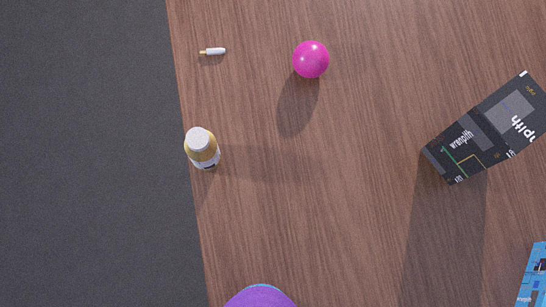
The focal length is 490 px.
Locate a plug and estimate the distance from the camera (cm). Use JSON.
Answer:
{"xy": [213, 51], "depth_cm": 77.1}

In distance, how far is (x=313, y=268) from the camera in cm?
70.5

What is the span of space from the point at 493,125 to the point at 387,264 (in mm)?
261

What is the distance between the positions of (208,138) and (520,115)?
1.223ft

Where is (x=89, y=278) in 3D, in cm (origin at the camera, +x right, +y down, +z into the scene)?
(-56.2, 38.3, 151.1)

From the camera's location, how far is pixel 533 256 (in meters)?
0.704

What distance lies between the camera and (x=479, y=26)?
0.802m

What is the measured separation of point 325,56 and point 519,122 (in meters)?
0.289

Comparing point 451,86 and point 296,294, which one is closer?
point 296,294

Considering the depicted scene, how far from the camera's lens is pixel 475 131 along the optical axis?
586mm

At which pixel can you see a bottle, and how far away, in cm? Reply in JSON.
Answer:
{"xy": [202, 149], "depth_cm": 64.0}

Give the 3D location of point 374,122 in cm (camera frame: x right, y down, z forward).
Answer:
(15.7, -4.8, 76.0)

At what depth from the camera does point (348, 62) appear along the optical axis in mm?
782

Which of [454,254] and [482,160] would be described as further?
[454,254]

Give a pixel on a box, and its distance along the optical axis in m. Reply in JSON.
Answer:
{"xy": [490, 130], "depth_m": 0.558}

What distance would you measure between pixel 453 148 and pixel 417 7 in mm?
276

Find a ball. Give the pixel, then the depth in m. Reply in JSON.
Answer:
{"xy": [310, 59], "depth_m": 0.724}

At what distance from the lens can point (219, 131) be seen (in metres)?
0.751

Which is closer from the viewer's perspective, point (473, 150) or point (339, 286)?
point (473, 150)

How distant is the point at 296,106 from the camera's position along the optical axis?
76.3cm

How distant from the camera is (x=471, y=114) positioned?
1.880 ft
